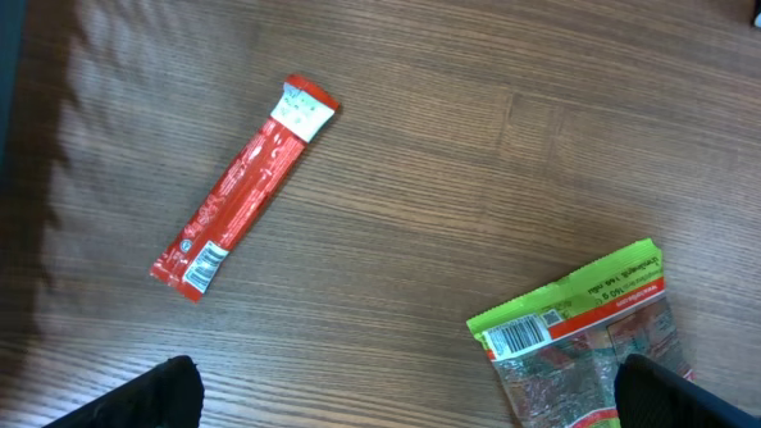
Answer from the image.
Q1. sideways offset the red-and-white packet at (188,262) vs gripper
A1. For the red-and-white packet: 13.5 cm left.

